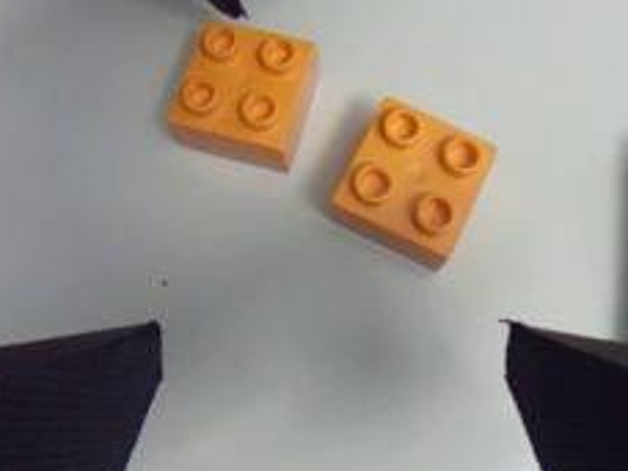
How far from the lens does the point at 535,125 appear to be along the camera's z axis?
17.0cm

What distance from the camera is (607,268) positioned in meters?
0.161

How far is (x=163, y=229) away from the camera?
0.169 metres

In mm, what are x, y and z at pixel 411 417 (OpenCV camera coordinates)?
(25, 47, 156)

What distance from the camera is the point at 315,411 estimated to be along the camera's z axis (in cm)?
15.7

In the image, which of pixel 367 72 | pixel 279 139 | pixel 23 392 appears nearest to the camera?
pixel 23 392

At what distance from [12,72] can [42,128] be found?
25 mm

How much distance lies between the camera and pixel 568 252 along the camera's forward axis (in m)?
0.162

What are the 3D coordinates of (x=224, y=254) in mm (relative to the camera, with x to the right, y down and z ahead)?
(-24, 5, 167)

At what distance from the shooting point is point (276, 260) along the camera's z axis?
0.166 m

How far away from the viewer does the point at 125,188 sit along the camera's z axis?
0.172 metres

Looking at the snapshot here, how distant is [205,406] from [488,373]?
2.91 inches

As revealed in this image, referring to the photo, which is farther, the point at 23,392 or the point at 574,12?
the point at 574,12

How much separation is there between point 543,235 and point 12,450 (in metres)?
0.141

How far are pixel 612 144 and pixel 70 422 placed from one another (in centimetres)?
15.8

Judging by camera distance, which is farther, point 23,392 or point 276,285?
point 276,285

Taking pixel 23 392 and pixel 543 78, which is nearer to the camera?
pixel 23 392

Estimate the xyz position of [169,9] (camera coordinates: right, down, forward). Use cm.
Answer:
(-4.6, -7.0, 18.4)

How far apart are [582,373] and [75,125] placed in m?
0.153

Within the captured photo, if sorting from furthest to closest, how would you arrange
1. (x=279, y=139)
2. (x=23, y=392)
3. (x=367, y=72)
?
1. (x=367, y=72)
2. (x=279, y=139)
3. (x=23, y=392)

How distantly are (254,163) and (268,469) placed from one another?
0.081 meters

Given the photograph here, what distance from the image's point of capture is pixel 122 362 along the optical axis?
10.0 cm

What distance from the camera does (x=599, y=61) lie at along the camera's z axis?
0.173 m
